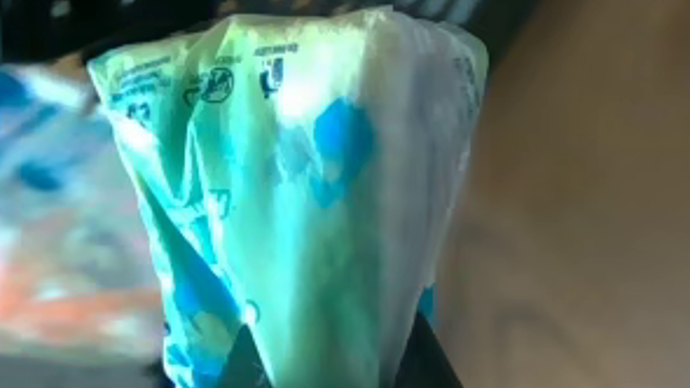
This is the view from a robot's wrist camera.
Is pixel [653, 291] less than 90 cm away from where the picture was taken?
yes
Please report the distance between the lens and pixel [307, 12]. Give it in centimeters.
Its depth is about 52.3 cm.
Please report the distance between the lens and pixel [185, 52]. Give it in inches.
Around 3.7 in.
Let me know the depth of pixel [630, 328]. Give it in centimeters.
Looks like 40.9 cm.
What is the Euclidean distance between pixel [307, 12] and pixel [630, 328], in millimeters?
Close to 285 mm.
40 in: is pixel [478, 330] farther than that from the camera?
no
